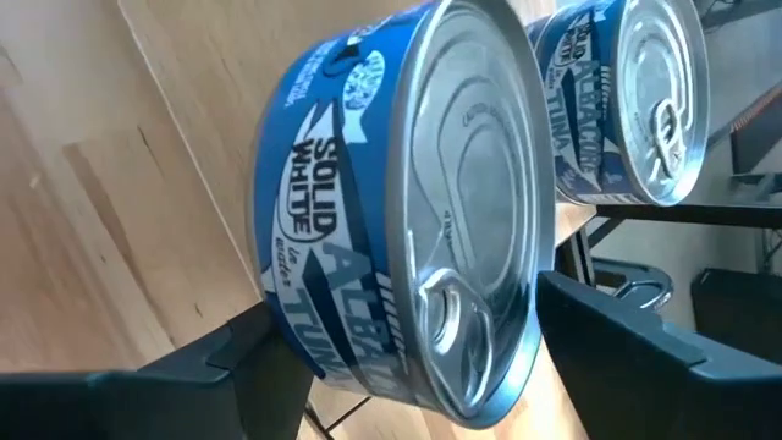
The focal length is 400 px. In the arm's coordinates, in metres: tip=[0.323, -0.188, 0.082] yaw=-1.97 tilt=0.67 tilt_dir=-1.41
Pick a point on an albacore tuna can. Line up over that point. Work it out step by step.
Albacore tuna can: at (373, 110)
Spot straight below the gripper: (438, 288)
Offset right in the picture ~ -0.037 m
Offset up in the picture ~ 0.037 m
Picture right, in the arm's axes = (cos(yaw), sin(yaw)) = (cos(-1.97), sin(-1.97)) = (-0.389, -0.921)
Picture up, in the arm's axes = (-sin(yaw), cos(yaw)) = (0.921, -0.389)
Move = offset right * picture right + offset up * picture up = -0.037 * (-0.389, -0.921) + 0.037 * (0.921, -0.389) = (0.048, 0.020) m
Goal = tip + move = (0.323, -0.188) + (0.048, 0.020) = (0.371, -0.168) m
Distance to move = sqrt(0.048**2 + 0.020**2) = 0.052 m
Lined up to begin with (within 0.02 m)? 0.052 >= 0.02, so no
